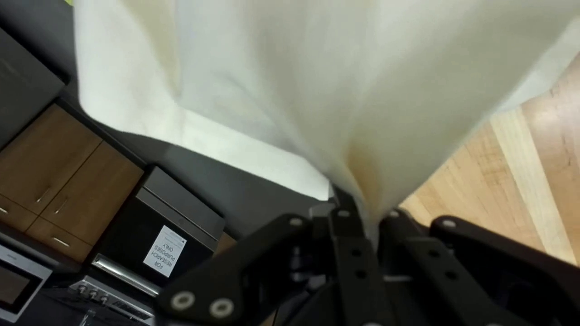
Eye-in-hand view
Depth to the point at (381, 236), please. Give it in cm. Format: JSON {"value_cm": 12.4}
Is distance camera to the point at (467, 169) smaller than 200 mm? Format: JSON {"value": false}
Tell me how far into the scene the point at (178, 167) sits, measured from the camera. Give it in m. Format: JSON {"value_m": 2.369}
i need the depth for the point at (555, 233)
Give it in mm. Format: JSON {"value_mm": 411}
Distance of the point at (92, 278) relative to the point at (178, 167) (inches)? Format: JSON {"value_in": 33.5}
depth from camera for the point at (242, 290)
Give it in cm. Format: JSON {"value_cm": 9.0}
